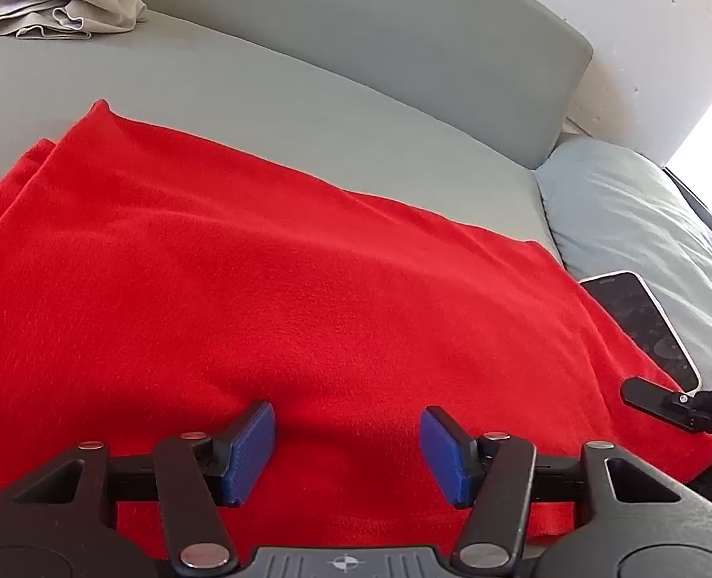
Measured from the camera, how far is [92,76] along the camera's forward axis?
30.9 centimetres

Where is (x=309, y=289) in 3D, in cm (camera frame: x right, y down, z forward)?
(-1.9, 0.0, 19.6)

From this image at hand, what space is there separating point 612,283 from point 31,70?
562 mm

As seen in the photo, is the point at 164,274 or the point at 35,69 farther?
the point at 35,69

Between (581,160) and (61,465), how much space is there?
0.71 meters

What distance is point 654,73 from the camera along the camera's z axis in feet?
2.31

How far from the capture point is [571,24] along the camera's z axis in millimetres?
672

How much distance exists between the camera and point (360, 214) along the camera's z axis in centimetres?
30.4

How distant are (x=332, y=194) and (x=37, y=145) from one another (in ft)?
0.61

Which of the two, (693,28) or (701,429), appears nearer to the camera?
(701,429)

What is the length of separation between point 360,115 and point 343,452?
0.41 meters

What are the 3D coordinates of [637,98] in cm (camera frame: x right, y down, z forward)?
(54.0, -36.8, 74.3)

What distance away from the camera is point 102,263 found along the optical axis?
14.8 centimetres

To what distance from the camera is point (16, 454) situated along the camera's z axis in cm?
9.8

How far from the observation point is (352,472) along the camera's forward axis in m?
0.15

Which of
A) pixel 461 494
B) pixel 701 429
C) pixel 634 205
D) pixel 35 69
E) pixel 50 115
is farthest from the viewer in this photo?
pixel 634 205

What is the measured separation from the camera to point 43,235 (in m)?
0.14
